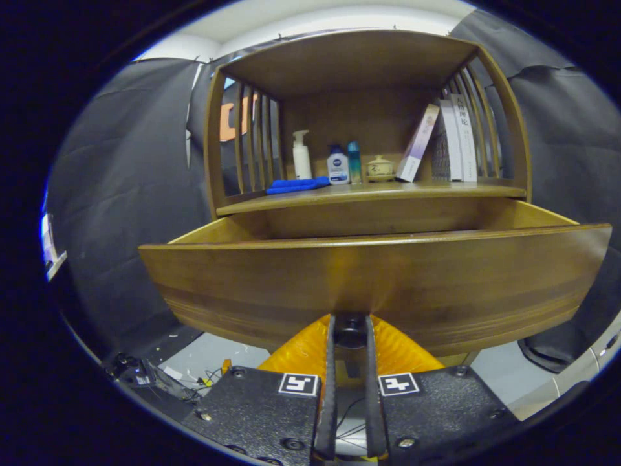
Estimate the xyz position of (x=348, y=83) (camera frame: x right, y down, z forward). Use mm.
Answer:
(77, -511, 451)

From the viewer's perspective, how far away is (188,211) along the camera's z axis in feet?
3.483

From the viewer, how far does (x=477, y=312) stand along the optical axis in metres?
0.114

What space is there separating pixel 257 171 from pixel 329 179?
214 millimetres

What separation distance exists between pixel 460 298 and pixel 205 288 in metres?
0.227

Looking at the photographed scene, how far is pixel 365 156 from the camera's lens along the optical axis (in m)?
0.580

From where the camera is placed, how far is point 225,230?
0.352m

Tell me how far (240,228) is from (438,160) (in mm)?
512

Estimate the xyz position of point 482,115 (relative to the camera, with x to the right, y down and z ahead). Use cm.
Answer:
(35.0, -30.6, 25.8)

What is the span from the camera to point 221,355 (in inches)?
32.46

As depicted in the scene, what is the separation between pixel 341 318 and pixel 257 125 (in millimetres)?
563

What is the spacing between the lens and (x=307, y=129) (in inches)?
23.74

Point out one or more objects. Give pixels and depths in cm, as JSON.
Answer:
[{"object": "pulled-out drawer", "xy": [374, 278], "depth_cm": 12.9}, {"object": "knob", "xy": [351, 332], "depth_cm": 11.9}]

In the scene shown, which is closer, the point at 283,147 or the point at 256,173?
the point at 256,173

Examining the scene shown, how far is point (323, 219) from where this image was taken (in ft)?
1.376

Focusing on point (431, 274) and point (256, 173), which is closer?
point (431, 274)

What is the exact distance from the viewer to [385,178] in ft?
1.667

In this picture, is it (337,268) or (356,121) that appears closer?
(337,268)
